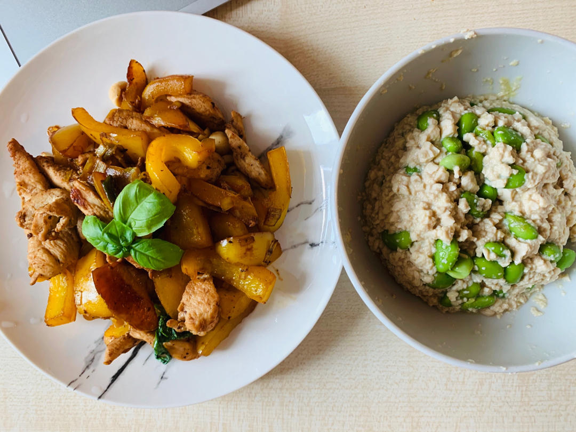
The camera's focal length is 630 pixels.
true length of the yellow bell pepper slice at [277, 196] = 2.1 in.
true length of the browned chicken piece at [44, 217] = 3.5 in.
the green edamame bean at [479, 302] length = 0.8 in.
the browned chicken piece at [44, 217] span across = 1.4 in.
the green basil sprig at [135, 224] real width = 2.3 in.
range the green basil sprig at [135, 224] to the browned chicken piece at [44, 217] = 2.9 in.
